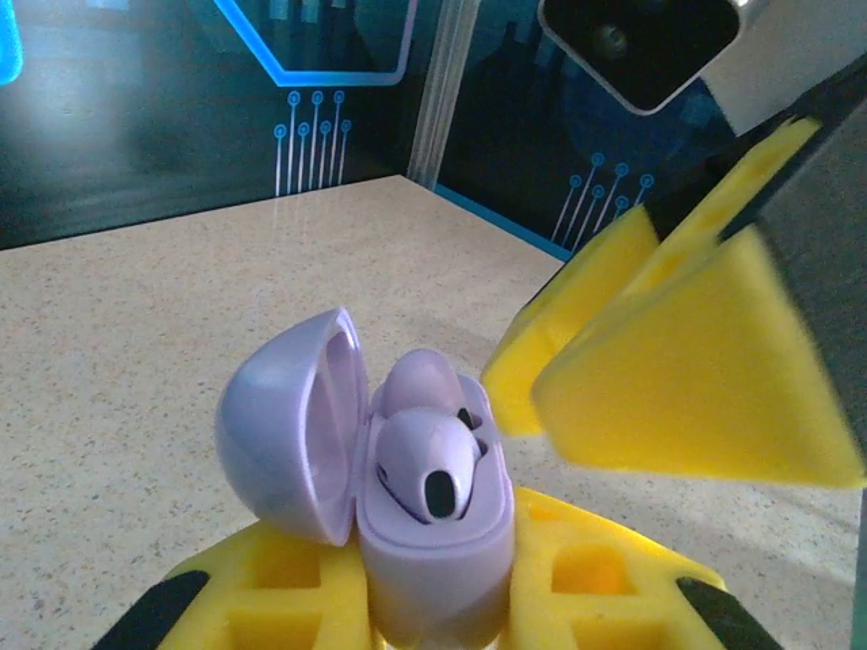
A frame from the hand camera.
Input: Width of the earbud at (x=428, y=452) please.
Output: 0.5 in
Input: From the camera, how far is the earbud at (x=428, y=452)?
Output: 2.5 in
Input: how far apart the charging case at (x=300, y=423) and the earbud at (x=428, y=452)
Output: 0.6 in
